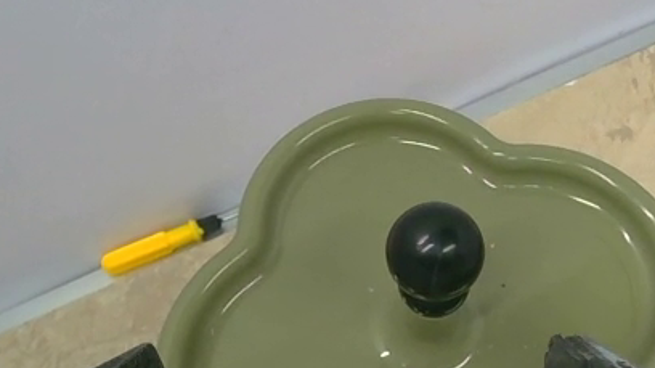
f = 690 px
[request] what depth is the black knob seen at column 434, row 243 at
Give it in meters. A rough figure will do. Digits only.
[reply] 0.20
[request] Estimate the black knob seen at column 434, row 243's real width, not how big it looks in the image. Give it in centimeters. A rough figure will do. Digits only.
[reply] 3
